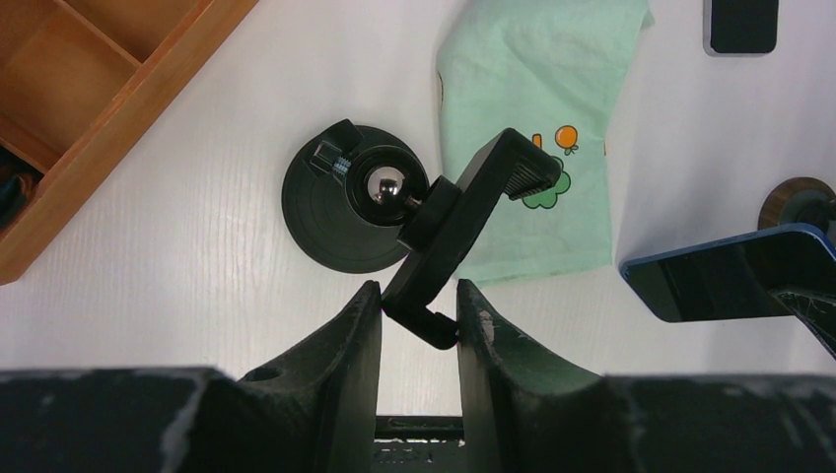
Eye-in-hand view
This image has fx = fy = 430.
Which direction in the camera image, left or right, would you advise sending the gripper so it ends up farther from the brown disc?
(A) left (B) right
(A) left
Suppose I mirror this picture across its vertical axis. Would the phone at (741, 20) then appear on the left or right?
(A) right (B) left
(B) left
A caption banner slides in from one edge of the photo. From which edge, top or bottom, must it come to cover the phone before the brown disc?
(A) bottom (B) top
(B) top
